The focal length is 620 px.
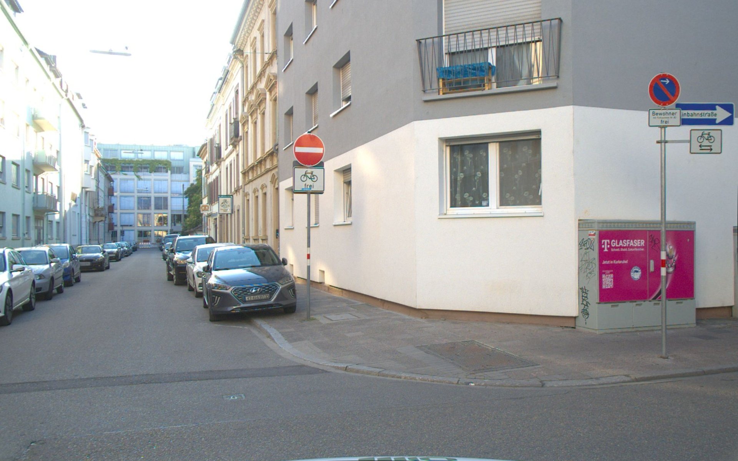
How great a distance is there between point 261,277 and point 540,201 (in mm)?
5516

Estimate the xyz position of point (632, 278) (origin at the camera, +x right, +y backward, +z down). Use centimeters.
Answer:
(400, -966, 77)

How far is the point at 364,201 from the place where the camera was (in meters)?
13.8

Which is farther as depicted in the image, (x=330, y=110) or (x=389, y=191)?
(x=330, y=110)

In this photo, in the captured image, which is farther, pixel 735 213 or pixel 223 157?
pixel 223 157

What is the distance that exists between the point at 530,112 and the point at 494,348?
386cm

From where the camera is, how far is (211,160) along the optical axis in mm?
52564

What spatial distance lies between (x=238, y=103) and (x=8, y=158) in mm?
12391

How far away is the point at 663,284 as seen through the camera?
389 inches

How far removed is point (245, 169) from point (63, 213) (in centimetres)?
2619

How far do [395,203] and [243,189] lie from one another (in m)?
22.9

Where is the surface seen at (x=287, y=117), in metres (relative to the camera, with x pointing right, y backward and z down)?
(-3.16, -22.36, -3.76)

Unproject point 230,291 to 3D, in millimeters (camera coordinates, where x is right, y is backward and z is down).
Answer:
(-2822, -12151, 1201)

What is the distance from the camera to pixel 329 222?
16.7 meters

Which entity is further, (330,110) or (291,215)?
(291,215)

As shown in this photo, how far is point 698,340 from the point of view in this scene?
9107 millimetres

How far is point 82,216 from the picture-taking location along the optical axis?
208 ft

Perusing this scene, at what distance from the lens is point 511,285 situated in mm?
10316

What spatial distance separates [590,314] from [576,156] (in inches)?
93.5

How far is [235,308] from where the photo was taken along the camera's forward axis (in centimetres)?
1209

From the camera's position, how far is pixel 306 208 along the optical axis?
63.5 ft

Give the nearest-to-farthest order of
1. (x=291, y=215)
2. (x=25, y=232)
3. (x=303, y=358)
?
1. (x=303, y=358)
2. (x=291, y=215)
3. (x=25, y=232)

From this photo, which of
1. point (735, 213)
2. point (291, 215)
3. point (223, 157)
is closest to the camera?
point (735, 213)
